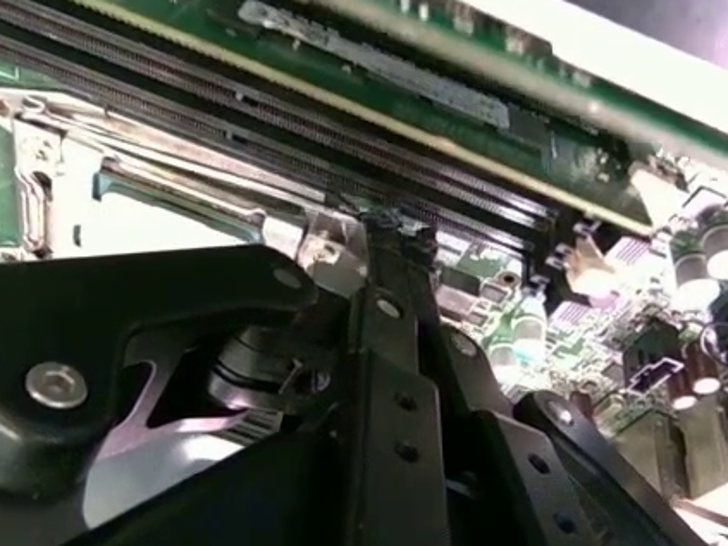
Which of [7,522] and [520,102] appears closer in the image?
[7,522]

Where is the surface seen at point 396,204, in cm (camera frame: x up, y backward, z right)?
(1.5, -15.4, 0.7)

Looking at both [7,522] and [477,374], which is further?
[477,374]

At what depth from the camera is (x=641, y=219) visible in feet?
0.365

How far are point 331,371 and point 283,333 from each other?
12 mm

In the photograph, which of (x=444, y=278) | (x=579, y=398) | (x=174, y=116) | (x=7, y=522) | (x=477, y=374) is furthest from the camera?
(x=579, y=398)

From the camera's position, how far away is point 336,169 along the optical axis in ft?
0.489

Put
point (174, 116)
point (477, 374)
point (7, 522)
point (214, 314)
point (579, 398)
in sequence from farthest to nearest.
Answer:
point (579, 398)
point (174, 116)
point (477, 374)
point (214, 314)
point (7, 522)

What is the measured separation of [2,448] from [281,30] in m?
0.075

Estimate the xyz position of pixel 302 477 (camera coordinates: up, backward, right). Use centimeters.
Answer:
(-2.4, -7.9, -0.7)

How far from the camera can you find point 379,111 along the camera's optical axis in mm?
104

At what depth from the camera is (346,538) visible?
64 mm

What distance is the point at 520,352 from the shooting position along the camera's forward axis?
6.82 inches

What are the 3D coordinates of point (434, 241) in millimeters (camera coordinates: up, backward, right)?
(7, -162, 16)

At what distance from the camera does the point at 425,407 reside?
9.2 cm

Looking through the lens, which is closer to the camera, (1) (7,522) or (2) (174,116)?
(1) (7,522)

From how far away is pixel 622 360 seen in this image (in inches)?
7.14

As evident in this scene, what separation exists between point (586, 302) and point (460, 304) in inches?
1.27

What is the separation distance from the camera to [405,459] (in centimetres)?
8.2

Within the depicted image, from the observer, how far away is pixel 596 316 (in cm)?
17.1

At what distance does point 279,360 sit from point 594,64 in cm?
7.3

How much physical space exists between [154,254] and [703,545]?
0.091 metres

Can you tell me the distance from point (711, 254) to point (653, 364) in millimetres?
32
